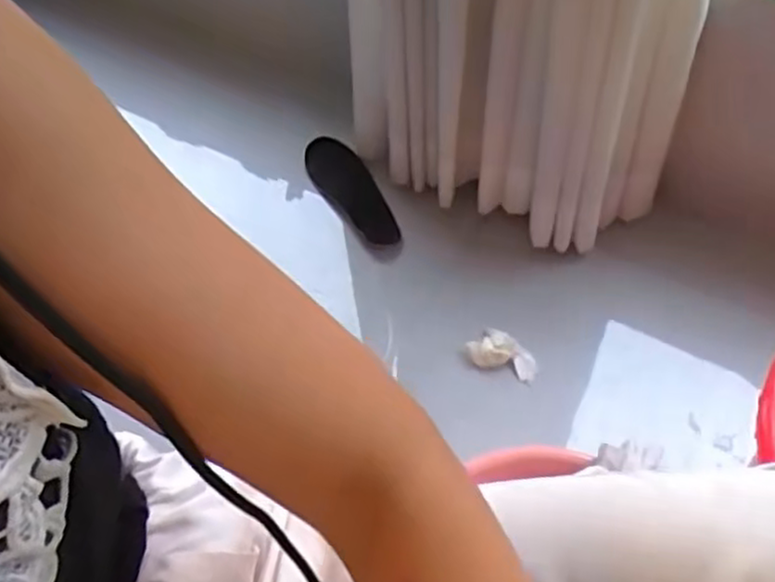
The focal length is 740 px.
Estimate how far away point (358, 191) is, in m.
1.15
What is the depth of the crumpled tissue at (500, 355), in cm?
98.1
